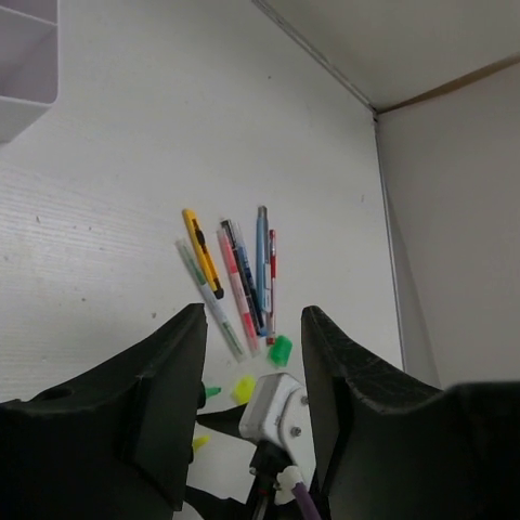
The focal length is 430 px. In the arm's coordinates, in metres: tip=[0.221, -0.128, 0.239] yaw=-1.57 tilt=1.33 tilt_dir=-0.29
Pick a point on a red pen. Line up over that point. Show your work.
Red pen: pixel (272, 233)
Going straight down, the gripper lands at: (5, 356)
Gap right in the picture ≈ 0.291 m
Gap up in the picture ≈ 0.180 m
Picture right, in the arm's axes = (cos(yaw), sin(yaw)) = (cos(-1.57), sin(-1.57)) = (0.001, -1.000)
Picture up, in the arm's axes = (-sin(yaw), cos(yaw)) = (1.000, 0.001)
Move = gap right * picture right + gap up * picture up = 0.291 * (0.001, -1.000) + 0.180 * (1.000, 0.001) = (0.180, -0.291) m
Goal = tip + move = (0.221, -0.128) + (0.180, -0.291) = (0.401, -0.419) m
Distance to move = sqrt(0.180^2 + (-0.291)^2) = 0.342 m
Lined up to begin with (within 0.02 m)? 0.342 >= 0.02, so no
